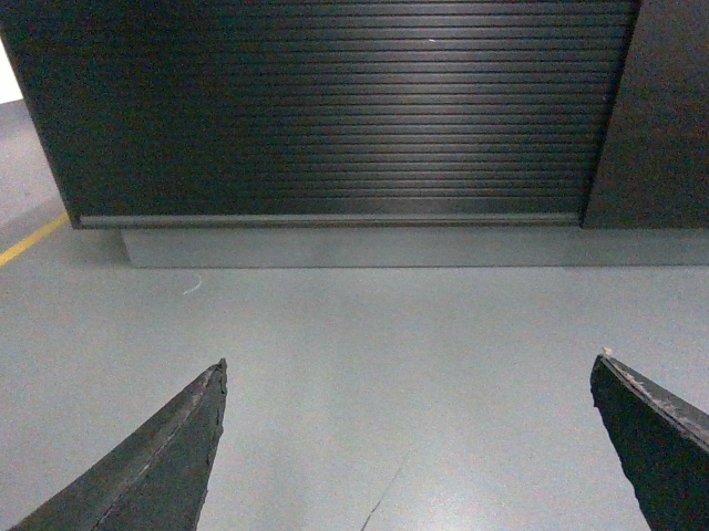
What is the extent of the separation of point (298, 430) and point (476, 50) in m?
0.845

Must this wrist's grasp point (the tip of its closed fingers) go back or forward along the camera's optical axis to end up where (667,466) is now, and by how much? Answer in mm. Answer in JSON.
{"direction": "back", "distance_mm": 26}

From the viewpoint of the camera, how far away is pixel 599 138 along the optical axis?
3.317 ft

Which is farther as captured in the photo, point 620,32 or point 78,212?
point 78,212

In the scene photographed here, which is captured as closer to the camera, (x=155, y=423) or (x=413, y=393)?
(x=155, y=423)

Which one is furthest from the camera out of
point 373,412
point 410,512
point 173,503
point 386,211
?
point 386,211

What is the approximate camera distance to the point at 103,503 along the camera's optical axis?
0.209 ft

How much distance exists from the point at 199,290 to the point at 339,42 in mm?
740

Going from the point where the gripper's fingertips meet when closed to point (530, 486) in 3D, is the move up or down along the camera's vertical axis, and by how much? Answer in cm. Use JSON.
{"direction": "down", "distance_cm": 30.3}

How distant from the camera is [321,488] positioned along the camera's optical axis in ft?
2.259

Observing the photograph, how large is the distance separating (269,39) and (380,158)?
345mm

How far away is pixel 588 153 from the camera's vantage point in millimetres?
1030

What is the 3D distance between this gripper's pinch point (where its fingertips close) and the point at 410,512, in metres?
0.642

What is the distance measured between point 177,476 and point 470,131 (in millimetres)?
1044

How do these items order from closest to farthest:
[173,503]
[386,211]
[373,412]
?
[173,503] → [373,412] → [386,211]

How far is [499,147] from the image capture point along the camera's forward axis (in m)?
1.030

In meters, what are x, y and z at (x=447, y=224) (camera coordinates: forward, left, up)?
(1.171, -0.219, 0.134)

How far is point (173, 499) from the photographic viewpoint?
77 mm

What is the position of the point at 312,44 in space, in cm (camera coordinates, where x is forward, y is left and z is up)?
(92.9, 10.8, 48.6)

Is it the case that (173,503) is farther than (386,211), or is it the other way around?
(386,211)

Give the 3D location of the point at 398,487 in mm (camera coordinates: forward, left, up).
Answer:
(692, -53, -334)

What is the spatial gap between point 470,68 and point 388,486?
843 mm

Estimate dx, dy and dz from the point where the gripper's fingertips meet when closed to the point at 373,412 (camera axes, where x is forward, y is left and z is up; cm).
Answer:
(72.3, -0.9, -23.3)

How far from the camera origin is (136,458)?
0.072 metres

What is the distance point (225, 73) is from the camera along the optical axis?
0.951 metres

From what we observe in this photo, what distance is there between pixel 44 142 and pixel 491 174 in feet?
3.514

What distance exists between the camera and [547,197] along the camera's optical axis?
1.108 metres
